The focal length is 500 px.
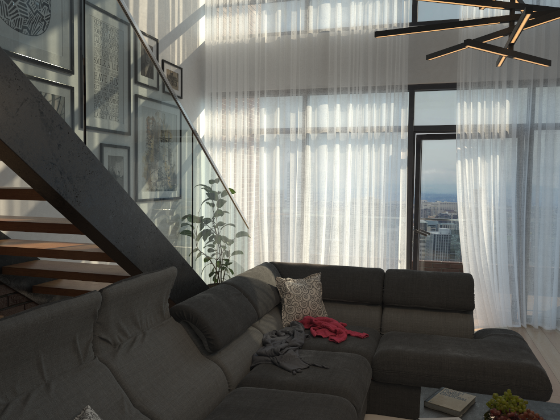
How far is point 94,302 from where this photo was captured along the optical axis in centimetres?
201

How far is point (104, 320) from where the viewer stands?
214cm

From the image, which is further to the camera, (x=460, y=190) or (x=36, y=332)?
(x=460, y=190)

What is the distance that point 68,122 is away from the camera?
213 cm

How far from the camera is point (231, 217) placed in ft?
12.8

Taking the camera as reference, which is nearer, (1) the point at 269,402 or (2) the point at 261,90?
(1) the point at 269,402

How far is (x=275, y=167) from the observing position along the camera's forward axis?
5.79 m

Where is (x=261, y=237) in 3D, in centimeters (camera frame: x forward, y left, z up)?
(585, 22, -32)

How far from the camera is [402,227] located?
530 centimetres

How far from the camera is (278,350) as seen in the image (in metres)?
2.89

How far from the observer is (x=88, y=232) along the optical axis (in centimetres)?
230

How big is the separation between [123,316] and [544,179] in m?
4.33

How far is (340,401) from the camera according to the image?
2.36 metres

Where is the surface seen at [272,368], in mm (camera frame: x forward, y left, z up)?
(2795, 44, -878)

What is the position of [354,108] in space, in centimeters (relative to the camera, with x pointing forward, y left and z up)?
(540, -80, 109)

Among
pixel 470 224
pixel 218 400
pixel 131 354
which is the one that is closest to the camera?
pixel 131 354

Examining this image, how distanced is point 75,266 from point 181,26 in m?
3.20

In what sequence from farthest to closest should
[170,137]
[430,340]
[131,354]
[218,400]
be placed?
1. [430,340]
2. [170,137]
3. [218,400]
4. [131,354]

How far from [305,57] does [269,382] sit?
12.7 feet

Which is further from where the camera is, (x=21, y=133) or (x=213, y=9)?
(x=213, y=9)

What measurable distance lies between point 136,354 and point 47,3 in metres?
1.51

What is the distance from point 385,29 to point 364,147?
4.16 ft

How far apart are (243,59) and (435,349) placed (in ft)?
13.1
